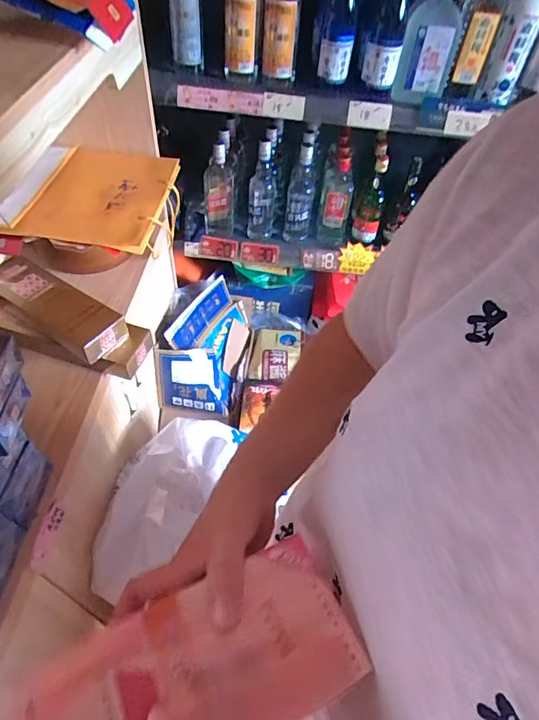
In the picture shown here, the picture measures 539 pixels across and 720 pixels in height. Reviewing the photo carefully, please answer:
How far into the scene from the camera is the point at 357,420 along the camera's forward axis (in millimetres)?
286

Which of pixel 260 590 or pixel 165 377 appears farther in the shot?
pixel 165 377

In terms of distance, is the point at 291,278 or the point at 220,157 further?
the point at 291,278

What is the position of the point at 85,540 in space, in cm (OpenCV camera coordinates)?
(-32.0, 31.2, 79.2)

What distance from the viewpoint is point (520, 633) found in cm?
19.2

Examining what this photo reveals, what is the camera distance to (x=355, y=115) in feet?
3.077

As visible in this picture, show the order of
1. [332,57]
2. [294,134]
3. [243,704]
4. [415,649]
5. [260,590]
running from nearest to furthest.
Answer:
[415,649] → [243,704] → [260,590] → [332,57] → [294,134]

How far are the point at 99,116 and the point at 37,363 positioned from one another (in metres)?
0.558

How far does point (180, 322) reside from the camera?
114.9 centimetres

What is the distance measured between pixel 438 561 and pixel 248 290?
4.031 feet

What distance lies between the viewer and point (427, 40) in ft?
2.895

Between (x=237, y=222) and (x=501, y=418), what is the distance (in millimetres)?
1157

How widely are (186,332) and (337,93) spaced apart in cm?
65.8

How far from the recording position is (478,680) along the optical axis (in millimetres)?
200

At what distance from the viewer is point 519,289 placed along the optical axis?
219mm

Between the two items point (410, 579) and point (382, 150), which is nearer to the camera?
point (410, 579)

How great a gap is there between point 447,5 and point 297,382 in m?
0.903

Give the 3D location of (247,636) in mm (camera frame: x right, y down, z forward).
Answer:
(-13, 163, 270)

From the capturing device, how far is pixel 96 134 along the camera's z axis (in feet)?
3.384

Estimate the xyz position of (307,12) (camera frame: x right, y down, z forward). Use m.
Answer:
(0.079, -0.717, 0.914)

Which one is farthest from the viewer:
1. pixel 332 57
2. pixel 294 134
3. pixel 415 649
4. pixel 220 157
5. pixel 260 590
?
pixel 294 134

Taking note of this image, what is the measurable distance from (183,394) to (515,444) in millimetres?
1019

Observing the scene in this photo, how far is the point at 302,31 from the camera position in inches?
35.89
